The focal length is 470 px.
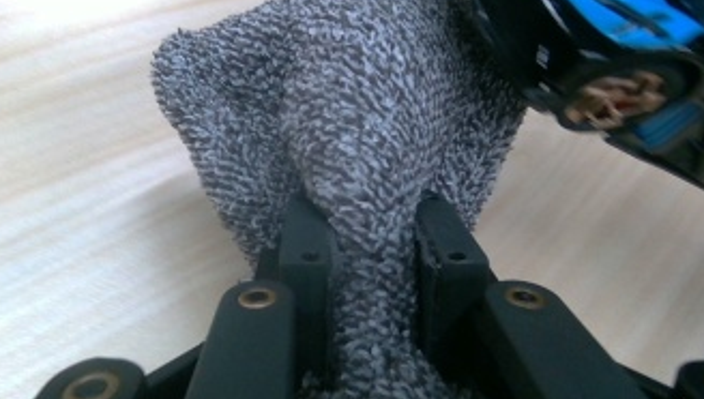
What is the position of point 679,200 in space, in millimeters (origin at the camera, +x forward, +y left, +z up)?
(276, -184, 0)

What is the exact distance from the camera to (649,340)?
0.735 feet

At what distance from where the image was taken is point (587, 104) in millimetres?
91

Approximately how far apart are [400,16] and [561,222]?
0.555 ft

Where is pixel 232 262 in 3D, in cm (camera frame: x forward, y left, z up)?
(16.0, 4.2, -2.2)

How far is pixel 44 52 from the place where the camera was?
161mm

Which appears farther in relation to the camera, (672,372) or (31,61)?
(672,372)

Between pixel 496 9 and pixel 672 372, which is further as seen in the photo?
pixel 672 372

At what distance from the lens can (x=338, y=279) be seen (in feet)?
0.27

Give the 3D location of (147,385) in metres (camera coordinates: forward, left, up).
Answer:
(0.058, 0.026, -0.024)

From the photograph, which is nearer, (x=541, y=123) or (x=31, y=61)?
(x=31, y=61)

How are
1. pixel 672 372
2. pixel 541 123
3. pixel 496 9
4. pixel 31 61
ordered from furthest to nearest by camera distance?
pixel 541 123 > pixel 672 372 > pixel 31 61 > pixel 496 9

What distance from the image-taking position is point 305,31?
98 millimetres

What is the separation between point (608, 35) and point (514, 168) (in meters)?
0.15

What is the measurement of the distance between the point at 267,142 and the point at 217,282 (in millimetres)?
69

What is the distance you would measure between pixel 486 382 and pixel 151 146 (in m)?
0.14

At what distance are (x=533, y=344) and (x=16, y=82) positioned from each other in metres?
0.18

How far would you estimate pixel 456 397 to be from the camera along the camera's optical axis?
77 mm

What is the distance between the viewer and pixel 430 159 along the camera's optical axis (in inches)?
3.81

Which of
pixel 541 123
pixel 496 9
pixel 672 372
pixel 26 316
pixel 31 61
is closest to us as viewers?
pixel 496 9

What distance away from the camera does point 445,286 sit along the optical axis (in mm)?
76

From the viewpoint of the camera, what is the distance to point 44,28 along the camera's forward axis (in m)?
0.16

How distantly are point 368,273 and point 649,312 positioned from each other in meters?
0.21
